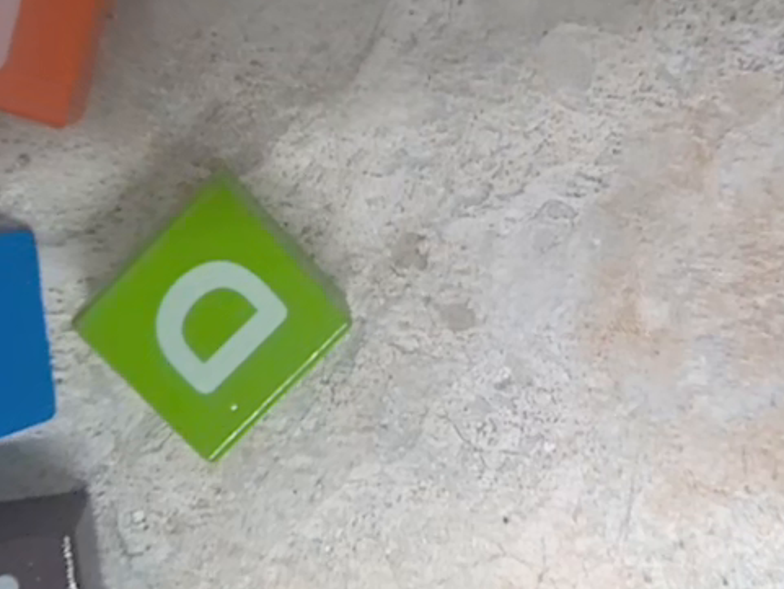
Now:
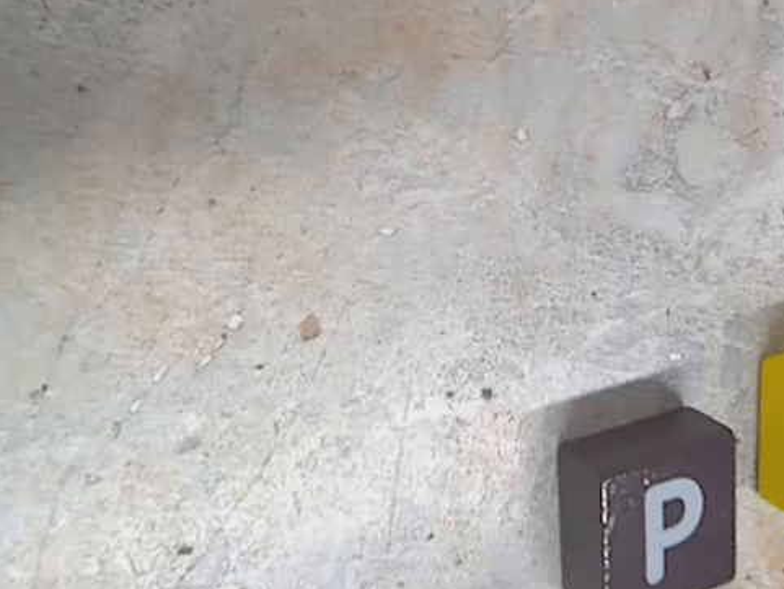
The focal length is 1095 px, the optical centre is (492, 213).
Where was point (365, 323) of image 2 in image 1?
out of view
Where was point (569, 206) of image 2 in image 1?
out of view
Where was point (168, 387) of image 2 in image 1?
out of view
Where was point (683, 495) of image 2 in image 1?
out of view
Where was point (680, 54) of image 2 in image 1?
out of view
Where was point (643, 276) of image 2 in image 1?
out of view
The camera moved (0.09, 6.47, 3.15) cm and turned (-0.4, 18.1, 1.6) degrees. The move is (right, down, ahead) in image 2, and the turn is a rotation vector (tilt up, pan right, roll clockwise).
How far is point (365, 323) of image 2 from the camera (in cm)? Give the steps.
Match in image 1: out of view, so can't triangulate
Estimated depth ≈ 17.6 cm
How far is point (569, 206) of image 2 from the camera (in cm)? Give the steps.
Match in image 1: out of view, so can't triangulate
Estimated depth ≈ 19.0 cm
